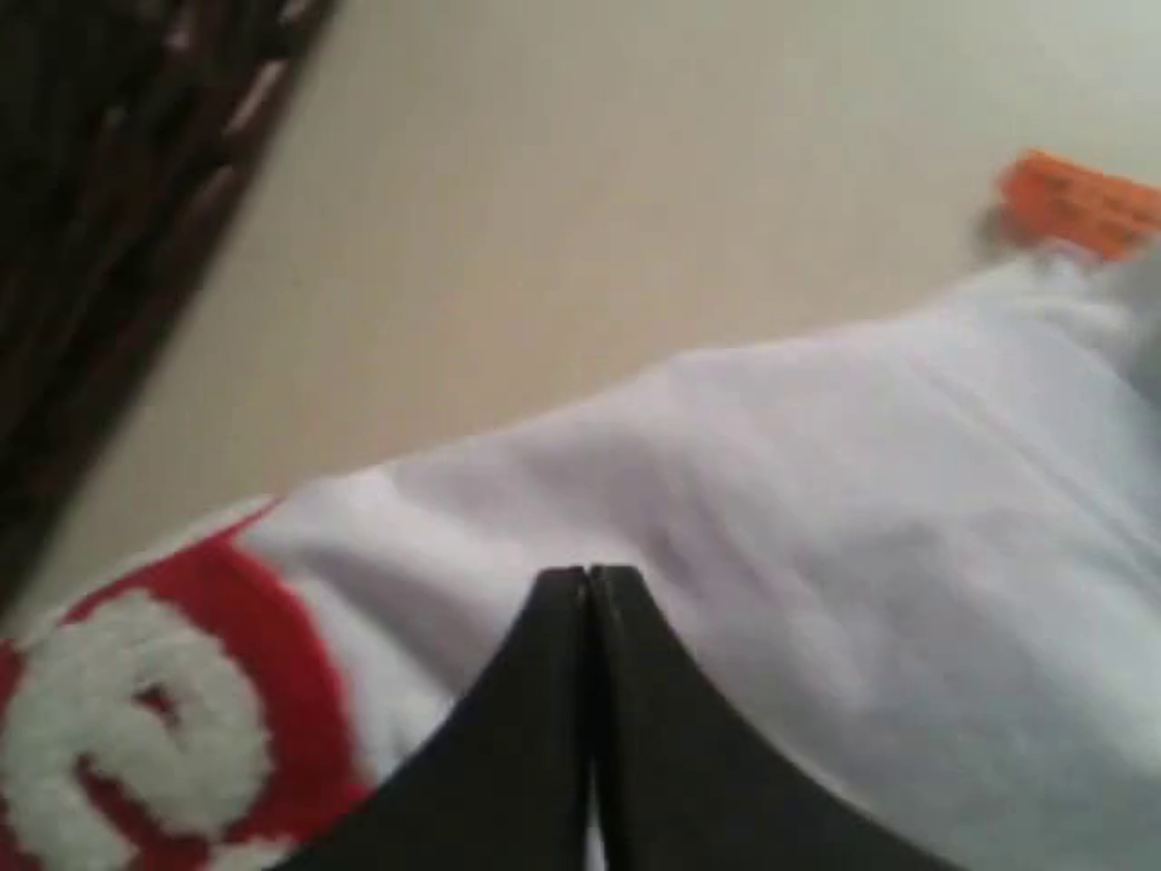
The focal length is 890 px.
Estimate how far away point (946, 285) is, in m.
0.181
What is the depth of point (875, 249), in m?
0.186
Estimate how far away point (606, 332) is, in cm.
19.0
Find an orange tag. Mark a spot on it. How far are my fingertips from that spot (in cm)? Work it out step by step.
Where the fingertips would meet: at (589, 633), depth: about 12.0 cm
Orange tag: at (1102, 213), depth: about 17.7 cm
Forward = object depth - fingertip depth = 17.7 - 12.0 = 5.7 cm
Right of the fingertips: about 10.1 cm
Down from the fingertips: about -6.8 cm
Total distance = sqrt(forward^2 + right^2 + down^2) = sqrt(5.7^2 + 10.1^2 + (-6.8)^2) = 13.4 cm
